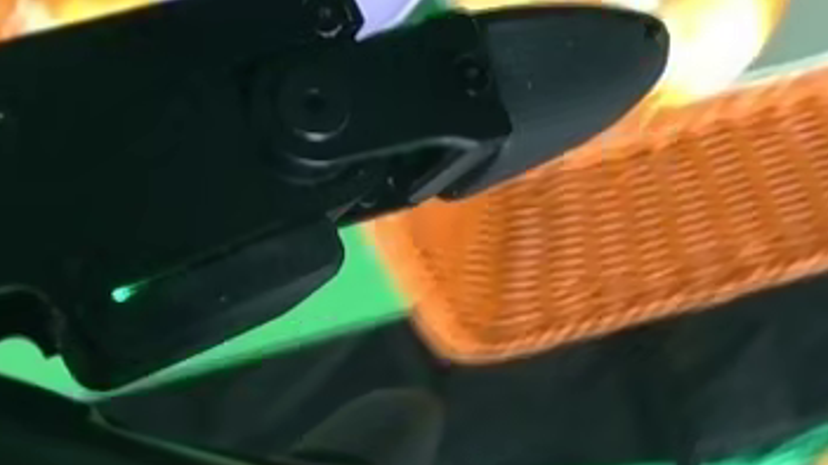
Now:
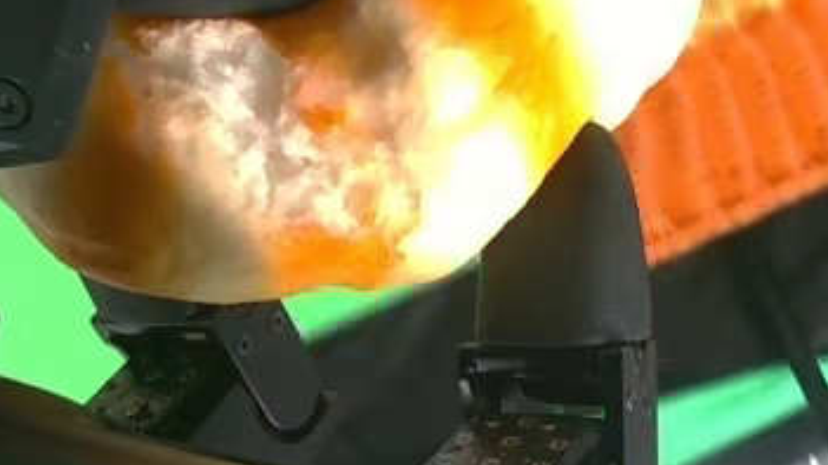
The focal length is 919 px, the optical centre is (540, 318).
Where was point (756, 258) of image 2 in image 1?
[654, 361]
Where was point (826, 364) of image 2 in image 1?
out of view
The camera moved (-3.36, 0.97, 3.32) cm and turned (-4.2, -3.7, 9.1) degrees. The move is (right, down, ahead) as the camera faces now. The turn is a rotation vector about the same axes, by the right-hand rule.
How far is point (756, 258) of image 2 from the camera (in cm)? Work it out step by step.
Match in image 1: (654, 361)
Lens distortion: small
Corrected for the turn = (654, 361) rotated by (4.2, 3.7, -9.1) degrees = (715, 270)
Shift in x = 715 - 756 = -41 px
Pixels from centre = 715 - 540 = 175 px
Depth = (focal length * move right - pixels from centre * move ahead) / shift = (919 * (-3.36) - 175 * 3.32) / (-41) = (-3087.84 - 581) / (-41) = -3668.84 / (-41) = 89.5 cm
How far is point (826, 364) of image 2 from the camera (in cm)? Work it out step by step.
Match in image 1: out of view, so can't triangulate
Depth ~ 87.0 cm
